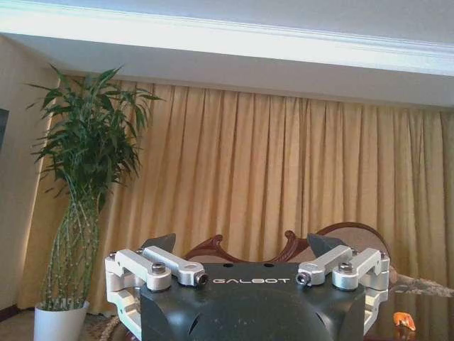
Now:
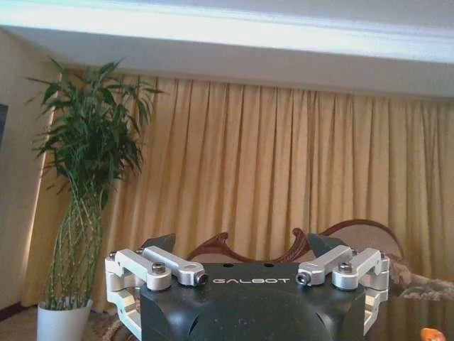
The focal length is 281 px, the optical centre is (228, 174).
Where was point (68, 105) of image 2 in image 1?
[67, 110]
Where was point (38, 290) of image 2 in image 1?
[34, 292]
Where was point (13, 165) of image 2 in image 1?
[11, 169]
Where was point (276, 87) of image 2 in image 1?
[269, 94]
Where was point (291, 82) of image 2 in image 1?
[284, 89]
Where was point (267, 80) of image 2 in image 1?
[260, 88]
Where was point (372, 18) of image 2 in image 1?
[359, 31]
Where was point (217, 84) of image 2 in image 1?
[212, 91]
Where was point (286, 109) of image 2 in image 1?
[279, 116]
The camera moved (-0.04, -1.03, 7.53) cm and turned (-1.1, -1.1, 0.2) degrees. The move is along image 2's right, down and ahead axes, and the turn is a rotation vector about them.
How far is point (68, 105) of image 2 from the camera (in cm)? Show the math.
Same point in image 1: (67, 110)
Lens distortion: small
Corrected for the turn = (67, 110) rotated by (1.1, 1.1, -0.2) degrees = (73, 106)
Parallax in x = 73 - 68 = 5 px, too small to triangulate
Depth ≈ 196.7 cm
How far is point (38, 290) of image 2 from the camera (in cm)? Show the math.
Same point in image 1: (34, 292)
Lens distortion: small
Corrected for the turn = (34, 292) rotated by (1.1, 1.1, -0.2) degrees = (44, 285)
Parallax in x = 44 - 38 = 6 px, too small to triangulate
Depth ≈ 251.7 cm
